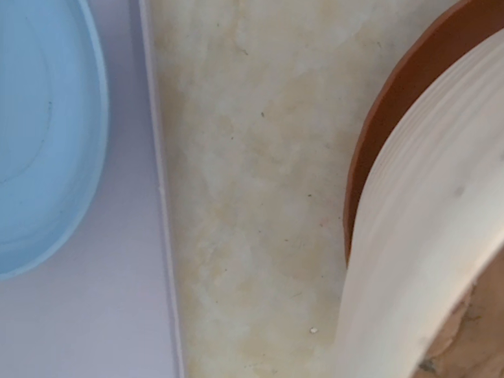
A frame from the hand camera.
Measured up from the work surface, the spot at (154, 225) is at 0 millimeters.
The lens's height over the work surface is 214 millimeters.
